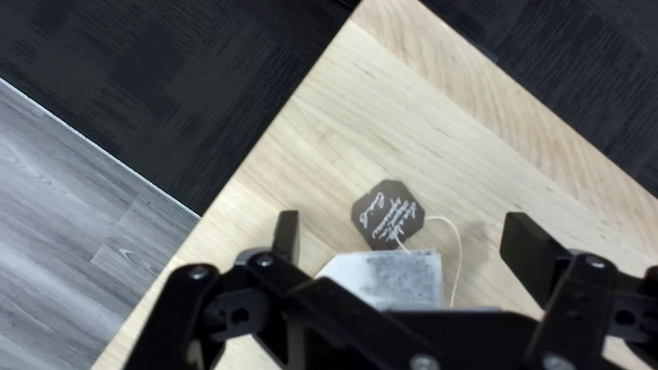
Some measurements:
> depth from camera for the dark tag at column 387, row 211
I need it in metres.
0.166
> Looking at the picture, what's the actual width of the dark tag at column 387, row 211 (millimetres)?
28
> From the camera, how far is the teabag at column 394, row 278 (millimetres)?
162
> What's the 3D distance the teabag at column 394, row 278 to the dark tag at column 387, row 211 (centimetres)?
2.9
